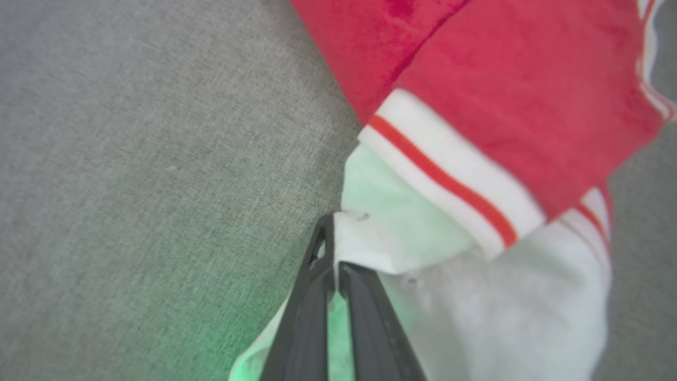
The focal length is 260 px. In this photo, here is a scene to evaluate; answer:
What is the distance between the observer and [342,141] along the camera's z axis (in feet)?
0.37

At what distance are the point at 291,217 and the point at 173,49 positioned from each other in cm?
10.1

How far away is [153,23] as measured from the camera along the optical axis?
127 millimetres

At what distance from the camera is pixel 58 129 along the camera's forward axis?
125mm

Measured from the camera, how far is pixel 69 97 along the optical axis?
0.13m

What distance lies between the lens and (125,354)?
0.11 m

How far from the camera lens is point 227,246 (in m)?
0.11

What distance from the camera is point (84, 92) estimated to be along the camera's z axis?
4.93 inches

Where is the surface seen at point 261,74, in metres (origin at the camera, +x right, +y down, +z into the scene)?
(-0.034, -0.050, 0.119)

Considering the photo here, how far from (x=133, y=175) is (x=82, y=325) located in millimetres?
71

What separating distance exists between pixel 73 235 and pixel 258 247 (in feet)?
0.30

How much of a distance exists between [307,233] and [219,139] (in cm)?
5.7

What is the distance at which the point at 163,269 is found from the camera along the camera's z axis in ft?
0.36

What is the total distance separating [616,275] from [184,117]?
20.4cm

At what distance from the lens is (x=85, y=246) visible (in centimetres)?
11.6

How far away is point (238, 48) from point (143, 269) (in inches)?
4.26

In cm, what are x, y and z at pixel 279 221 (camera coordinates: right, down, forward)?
(-2.4, 1.6, 11.0)

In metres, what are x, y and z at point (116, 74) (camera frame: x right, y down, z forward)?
(-0.108, -0.054, 0.125)
